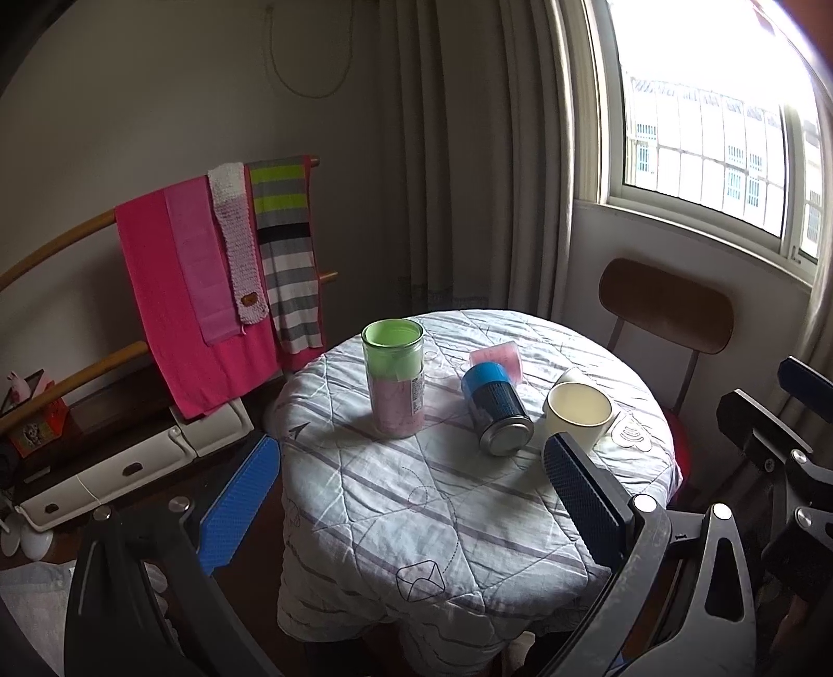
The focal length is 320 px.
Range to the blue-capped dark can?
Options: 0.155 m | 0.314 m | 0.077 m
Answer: 0.314 m
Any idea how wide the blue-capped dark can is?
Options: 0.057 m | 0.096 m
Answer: 0.057 m
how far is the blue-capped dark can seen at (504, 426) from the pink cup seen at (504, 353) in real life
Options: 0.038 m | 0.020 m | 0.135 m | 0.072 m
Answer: 0.135 m
